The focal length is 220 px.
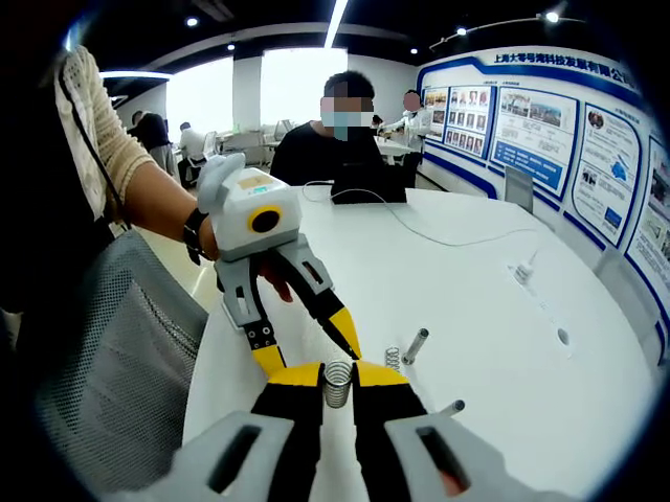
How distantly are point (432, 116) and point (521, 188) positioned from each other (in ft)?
8.96

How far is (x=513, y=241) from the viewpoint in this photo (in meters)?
0.51

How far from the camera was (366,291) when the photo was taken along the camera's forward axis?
0.33 m

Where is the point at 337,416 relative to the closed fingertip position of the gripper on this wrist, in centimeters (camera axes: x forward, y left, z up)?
(5.4, 0.6, -9.6)

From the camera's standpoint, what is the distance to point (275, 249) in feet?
0.65

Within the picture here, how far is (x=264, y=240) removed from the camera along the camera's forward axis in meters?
0.18

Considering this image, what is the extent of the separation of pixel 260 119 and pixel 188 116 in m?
1.63

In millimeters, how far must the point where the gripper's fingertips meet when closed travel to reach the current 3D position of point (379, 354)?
136

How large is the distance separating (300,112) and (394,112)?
1.90m

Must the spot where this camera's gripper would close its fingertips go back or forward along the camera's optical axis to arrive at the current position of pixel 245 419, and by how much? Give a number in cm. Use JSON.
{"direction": "back", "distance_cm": 7.7}

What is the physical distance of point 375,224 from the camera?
0.51m

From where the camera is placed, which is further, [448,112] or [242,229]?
[448,112]

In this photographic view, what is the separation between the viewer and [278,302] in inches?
11.91

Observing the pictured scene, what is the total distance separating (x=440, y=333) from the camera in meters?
0.27

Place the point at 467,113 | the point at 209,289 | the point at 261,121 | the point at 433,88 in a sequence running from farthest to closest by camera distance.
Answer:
the point at 261,121 > the point at 433,88 > the point at 467,113 > the point at 209,289

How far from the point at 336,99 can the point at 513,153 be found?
2388mm

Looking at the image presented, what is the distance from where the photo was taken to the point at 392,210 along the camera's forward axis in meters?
0.59

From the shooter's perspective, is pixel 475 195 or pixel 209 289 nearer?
pixel 209 289

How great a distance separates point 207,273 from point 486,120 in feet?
11.56

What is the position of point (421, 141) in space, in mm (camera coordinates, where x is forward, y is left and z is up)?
(2235, -978, 1397)

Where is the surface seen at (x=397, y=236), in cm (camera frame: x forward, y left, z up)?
(47.1, -12.7, 4.8)

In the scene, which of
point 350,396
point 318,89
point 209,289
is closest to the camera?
point 350,396

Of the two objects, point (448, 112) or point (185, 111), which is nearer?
point (448, 112)

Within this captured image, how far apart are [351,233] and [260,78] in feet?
15.25

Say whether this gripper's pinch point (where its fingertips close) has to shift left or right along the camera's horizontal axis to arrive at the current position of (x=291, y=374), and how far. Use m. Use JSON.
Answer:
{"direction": "left", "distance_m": 0.025}

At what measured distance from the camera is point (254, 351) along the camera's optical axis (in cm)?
15.0

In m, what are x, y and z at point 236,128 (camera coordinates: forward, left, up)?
(3.607, 2.121, 2.697)
